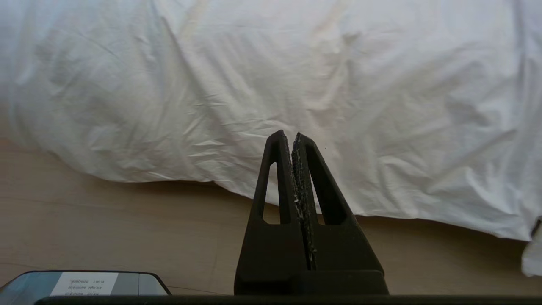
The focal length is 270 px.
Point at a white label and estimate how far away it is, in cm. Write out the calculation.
Pixel: (78, 283)
Edge pixels: (56, 283), (114, 283)
Size in the image = 114 - 56 = 58 px
Physical size: about 9.6 cm
Distance = focal length * physical size / size in the image = 270 * 9.6 / 58 = 44.7 cm
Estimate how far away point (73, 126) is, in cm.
62.1
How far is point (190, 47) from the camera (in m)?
0.49
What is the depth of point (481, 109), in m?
0.44
